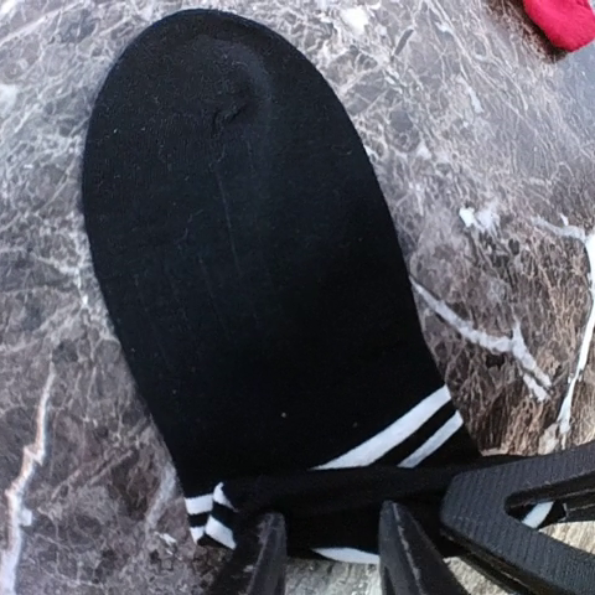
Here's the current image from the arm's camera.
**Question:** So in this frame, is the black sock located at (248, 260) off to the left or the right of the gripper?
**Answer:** left

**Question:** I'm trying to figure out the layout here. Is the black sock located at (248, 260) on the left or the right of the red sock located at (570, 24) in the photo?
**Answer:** left

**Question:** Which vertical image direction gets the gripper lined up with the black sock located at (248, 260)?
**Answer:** up

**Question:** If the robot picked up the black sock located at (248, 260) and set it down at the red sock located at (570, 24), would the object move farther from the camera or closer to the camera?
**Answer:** farther

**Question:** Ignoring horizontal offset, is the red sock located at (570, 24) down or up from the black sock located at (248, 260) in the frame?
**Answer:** up

